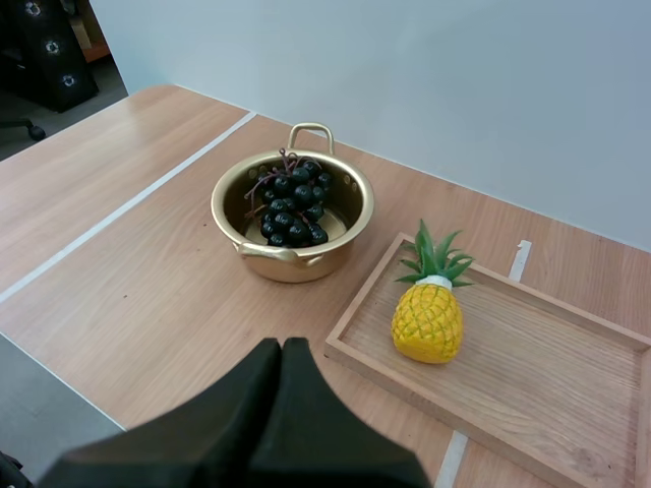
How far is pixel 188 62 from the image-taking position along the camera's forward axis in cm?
64.8

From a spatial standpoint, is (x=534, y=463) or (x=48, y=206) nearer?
(x=534, y=463)

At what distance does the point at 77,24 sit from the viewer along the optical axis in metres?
2.040

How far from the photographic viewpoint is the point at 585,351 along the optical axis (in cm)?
36.1

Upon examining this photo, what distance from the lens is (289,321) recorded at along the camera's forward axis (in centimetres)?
38.5

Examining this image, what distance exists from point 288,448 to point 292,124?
61.0 centimetres

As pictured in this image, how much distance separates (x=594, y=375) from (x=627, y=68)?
282 millimetres

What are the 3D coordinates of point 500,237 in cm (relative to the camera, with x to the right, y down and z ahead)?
(20.3, -1.2, 46.8)

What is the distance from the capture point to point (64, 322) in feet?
1.244

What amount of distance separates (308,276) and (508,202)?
11.41 inches

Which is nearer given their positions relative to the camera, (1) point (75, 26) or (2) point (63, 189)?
(2) point (63, 189)

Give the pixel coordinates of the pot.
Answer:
[291, 268]

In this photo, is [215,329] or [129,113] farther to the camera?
[129,113]

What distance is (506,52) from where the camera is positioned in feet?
1.316

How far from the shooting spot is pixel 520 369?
1.142 feet

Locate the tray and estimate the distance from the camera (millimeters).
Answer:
(529, 337), 370 millimeters

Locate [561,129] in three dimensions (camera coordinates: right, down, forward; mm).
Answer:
(250, -128, 422)

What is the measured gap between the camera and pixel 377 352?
1.170 ft

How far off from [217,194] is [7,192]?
1.039 ft
